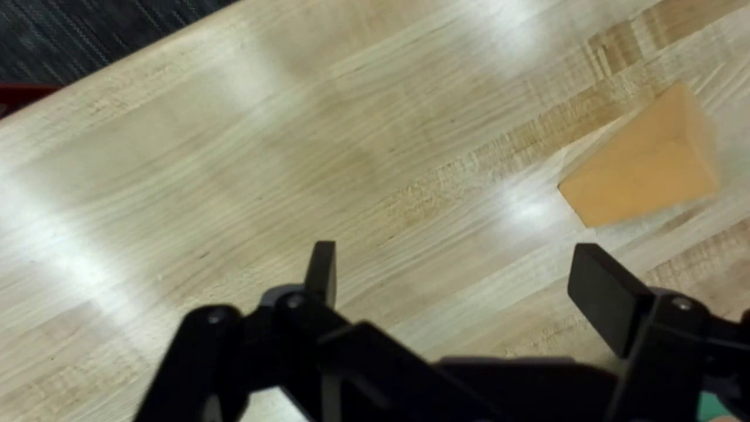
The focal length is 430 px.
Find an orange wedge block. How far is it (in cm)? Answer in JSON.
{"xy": [641, 167], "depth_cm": 25.0}
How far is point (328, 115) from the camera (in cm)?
25.8
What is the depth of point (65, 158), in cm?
24.1
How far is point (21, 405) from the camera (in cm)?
26.5
